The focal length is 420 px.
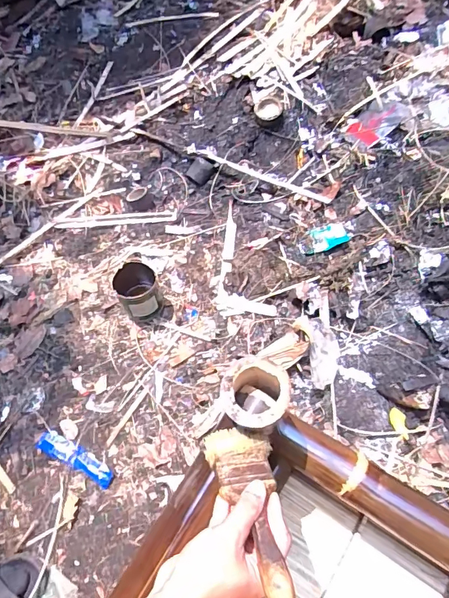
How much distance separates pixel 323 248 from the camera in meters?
1.046

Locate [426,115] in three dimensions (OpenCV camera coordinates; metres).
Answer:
(0.533, -0.483, 1.110)

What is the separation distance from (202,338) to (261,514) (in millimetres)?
640

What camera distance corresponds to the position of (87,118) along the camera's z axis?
1.408 m

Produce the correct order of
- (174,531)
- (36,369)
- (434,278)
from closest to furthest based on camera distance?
1. (174,531)
2. (434,278)
3. (36,369)

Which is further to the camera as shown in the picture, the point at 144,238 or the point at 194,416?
the point at 144,238

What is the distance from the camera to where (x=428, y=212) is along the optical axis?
99.2 centimetres

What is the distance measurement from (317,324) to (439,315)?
0.256 meters

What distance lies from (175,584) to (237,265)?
0.821m

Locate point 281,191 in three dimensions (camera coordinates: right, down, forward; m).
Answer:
(0.161, -0.301, 1.182)

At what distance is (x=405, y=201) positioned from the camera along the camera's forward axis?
1.019 meters

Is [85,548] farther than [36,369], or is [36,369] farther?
[36,369]

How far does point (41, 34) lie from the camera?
1.705m

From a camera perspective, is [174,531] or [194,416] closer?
[174,531]

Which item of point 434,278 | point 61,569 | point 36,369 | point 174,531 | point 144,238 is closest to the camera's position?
point 174,531

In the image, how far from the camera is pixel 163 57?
58.99 inches

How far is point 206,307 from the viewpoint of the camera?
3.497 ft

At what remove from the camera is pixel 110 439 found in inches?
36.33

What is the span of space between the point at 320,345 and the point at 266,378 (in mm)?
443

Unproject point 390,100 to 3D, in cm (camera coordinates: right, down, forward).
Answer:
(45.9, -54.9, 116.9)

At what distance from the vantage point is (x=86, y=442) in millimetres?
927

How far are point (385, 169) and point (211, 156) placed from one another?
504 millimetres

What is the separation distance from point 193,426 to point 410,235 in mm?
667
